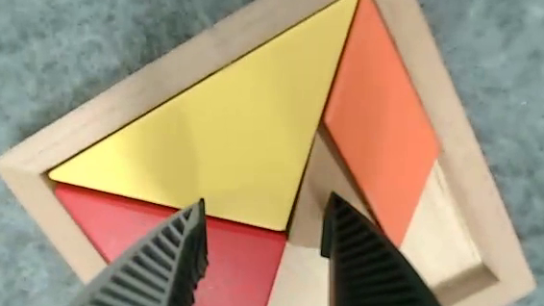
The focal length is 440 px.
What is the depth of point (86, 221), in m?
0.12
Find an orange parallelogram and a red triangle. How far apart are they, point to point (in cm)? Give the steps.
Orange parallelogram: at (379, 148), depth ≈ 11.8 cm
Red triangle: at (235, 293), depth ≈ 12.8 cm
Difference across the image ≈ 5.7 cm
Depth difference = 12.8 - 11.8 = 1.0 cm
Straight-line distance = sqrt(difference across the image^2 + depth difference^2) = sqrt(5.7^2 + 1.0^2) = 5.8 cm
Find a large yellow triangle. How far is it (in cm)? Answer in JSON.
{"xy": [226, 140], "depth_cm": 11.4}
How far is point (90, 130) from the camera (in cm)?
11.3
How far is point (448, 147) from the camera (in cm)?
12.2
